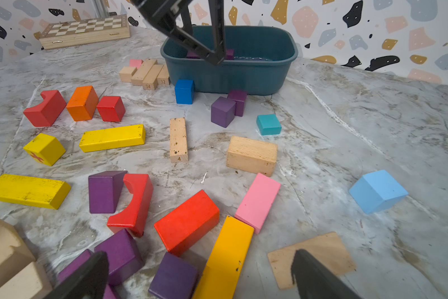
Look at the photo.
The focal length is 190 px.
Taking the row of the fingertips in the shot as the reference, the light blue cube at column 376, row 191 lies above it.
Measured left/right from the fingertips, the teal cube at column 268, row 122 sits 0.099 m right.
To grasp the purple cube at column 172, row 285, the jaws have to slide left.
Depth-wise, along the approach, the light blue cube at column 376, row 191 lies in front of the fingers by 0.093 m.
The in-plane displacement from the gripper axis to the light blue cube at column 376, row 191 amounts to 0.176 m right and 0.031 m down.
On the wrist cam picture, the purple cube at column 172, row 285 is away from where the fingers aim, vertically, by 0.065 m down.
